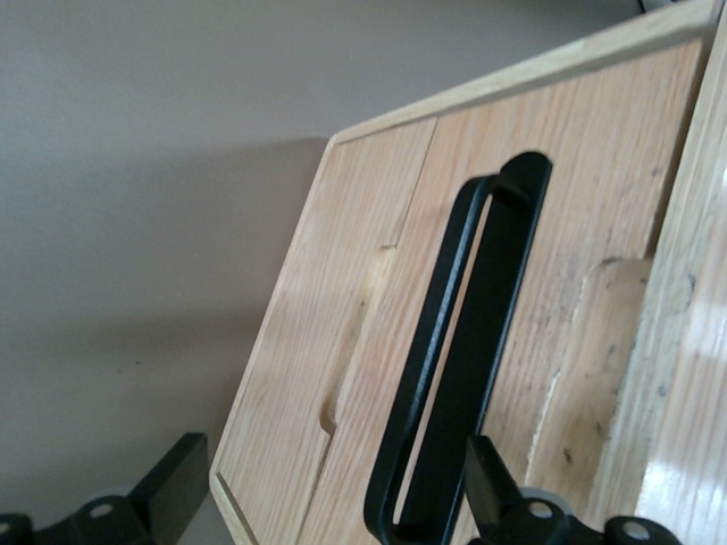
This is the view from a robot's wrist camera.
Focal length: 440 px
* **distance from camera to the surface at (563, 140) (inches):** 7.4
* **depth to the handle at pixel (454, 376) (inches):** 7.0
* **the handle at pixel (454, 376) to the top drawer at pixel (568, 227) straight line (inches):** 2.9
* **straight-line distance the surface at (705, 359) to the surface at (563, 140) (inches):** 4.1
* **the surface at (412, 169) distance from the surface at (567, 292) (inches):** 5.6
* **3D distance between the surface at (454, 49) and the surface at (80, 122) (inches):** 14.8
